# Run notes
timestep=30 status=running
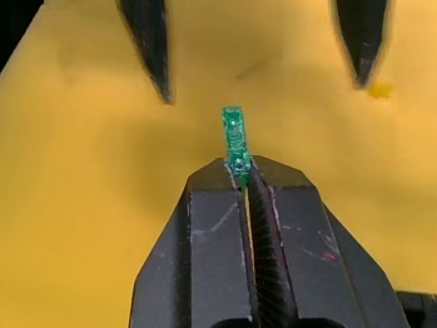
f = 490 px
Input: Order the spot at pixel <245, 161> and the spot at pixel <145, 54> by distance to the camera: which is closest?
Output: The spot at pixel <245, 161> sits closer.
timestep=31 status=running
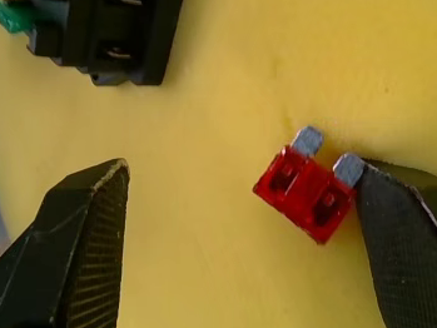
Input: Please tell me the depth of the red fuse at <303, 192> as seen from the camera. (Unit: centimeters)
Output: The camera is 9.9 cm from the red fuse at <303, 192>.
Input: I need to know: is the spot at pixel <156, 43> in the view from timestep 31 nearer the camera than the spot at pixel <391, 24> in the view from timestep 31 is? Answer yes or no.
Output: No.
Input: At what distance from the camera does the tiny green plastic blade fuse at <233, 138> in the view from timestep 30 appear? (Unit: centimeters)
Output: Depth: 10.6 cm.
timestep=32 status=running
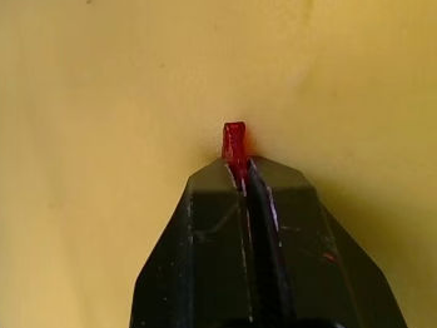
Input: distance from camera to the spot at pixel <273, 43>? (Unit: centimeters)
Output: About 9.7 cm.
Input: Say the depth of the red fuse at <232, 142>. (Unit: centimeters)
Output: About 10.1 cm from the camera.
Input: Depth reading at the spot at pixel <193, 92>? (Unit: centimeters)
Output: About 11.3 cm.
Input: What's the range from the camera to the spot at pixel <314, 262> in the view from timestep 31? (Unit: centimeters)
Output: About 10.6 cm from the camera.
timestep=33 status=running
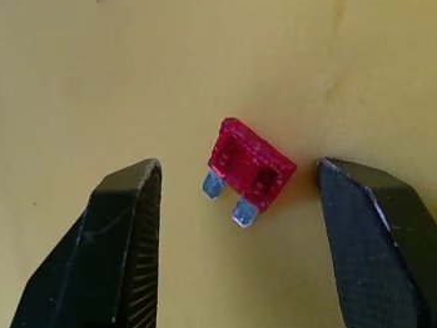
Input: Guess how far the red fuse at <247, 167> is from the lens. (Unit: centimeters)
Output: I'd estimate 10.5 cm.
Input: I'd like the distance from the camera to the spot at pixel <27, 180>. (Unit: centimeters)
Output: Approximately 16.6 cm.
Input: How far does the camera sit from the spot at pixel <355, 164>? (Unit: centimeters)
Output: Approximately 9.3 cm.
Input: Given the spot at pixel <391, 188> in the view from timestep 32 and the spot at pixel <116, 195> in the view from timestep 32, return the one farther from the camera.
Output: I'd go with the spot at pixel <116, 195> in the view from timestep 32.
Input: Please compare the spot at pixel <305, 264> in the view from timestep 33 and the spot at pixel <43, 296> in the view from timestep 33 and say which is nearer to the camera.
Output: The spot at pixel <43, 296> in the view from timestep 33 is the nearer one.
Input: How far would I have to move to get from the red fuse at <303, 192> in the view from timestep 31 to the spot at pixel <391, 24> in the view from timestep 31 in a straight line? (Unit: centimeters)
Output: Approximately 3.6 cm.
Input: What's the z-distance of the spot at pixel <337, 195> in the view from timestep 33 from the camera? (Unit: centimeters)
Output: It's roughly 8.6 cm from the lens.
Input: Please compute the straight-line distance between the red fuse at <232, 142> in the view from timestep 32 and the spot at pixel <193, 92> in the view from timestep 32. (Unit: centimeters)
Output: roughly 1.9 cm
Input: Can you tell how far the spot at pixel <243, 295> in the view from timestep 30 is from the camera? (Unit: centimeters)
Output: About 6.2 cm from the camera.
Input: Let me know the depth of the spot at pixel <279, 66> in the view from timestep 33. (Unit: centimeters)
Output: It's roughly 10.6 cm from the lens.
